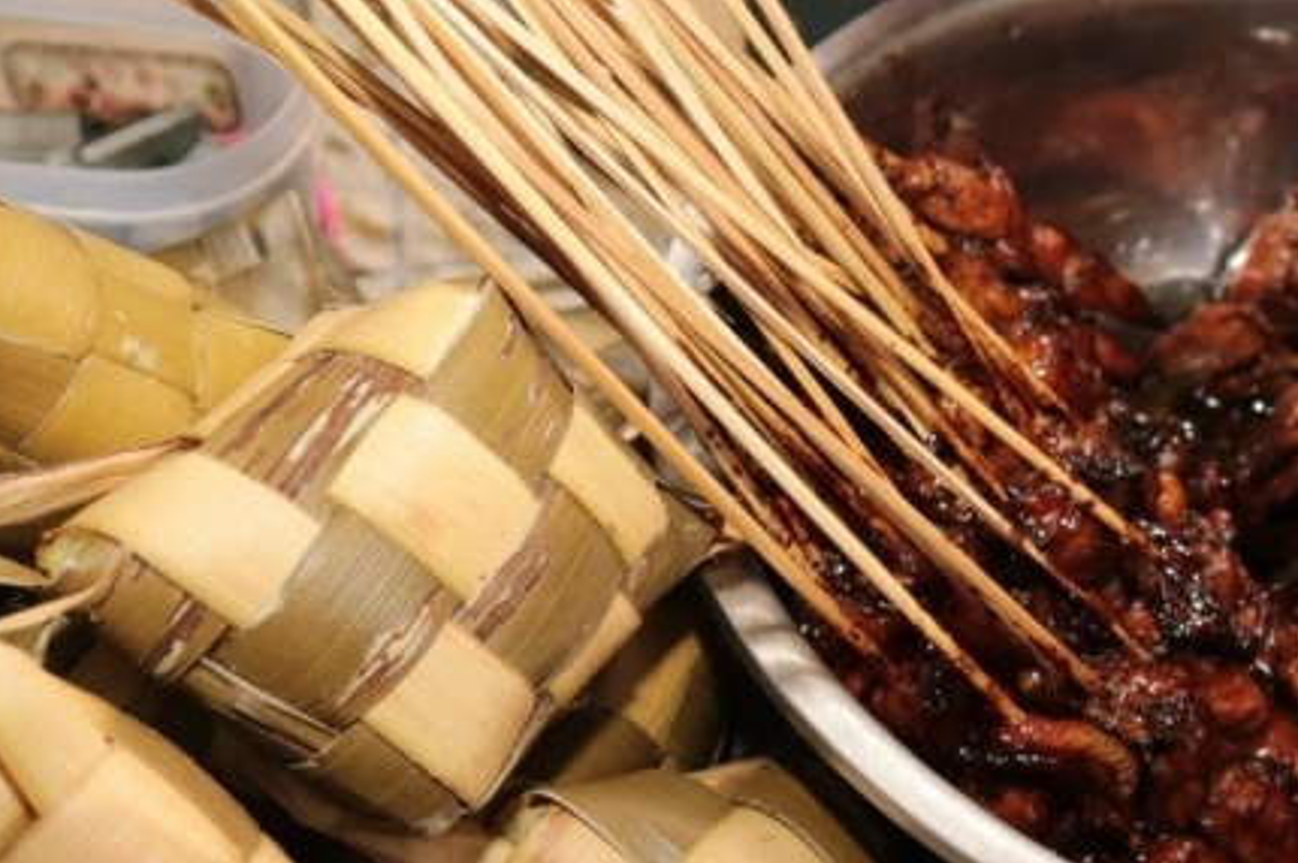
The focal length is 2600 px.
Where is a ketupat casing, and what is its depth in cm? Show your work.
Pixel: (387, 550)
Edge pixels: (98, 623), (665, 490)
Apparent size = √((665 − 98)² + (623 − 490)²) = 582 px
True size ≈ 8.2 cm
Depth = focal length × true size / apparent size = 2600 × 8.2 / 582 = 36.6 cm
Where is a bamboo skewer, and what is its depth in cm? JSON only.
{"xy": [442, 58], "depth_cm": 37.7}
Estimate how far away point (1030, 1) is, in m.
0.466
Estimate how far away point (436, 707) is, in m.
0.365
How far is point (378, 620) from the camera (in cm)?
36.3
